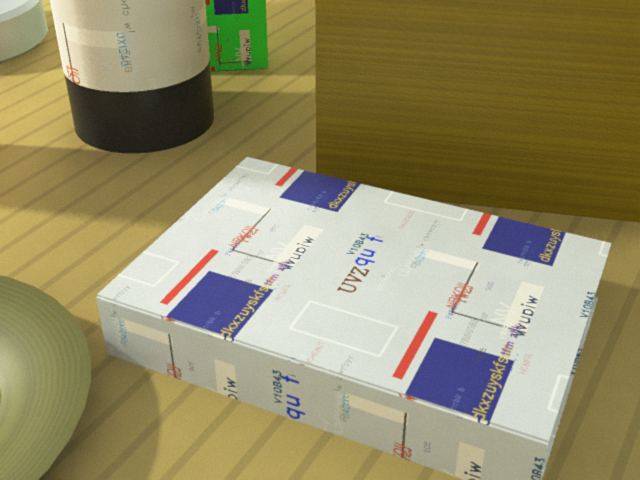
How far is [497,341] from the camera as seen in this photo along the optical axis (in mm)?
317

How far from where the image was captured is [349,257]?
36.1 centimetres

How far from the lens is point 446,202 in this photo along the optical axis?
0.456m

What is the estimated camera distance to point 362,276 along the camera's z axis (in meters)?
0.350

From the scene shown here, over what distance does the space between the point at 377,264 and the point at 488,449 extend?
9.7 centimetres

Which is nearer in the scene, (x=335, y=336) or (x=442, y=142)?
(x=335, y=336)

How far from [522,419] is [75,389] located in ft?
0.545

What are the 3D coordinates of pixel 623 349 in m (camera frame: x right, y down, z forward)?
(0.130, 0.047, 0.360)

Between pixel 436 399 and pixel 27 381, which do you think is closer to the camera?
pixel 436 399

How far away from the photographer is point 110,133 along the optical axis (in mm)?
495

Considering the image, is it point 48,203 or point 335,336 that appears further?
point 48,203

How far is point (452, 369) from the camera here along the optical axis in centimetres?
30.5

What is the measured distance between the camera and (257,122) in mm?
534

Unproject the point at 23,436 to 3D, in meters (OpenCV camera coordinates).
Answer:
(-0.108, 0.072, 0.306)

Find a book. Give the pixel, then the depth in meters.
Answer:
[367, 316], 0.329 meters

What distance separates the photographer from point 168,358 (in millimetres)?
341

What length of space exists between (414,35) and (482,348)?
168mm

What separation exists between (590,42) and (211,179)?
0.214 meters
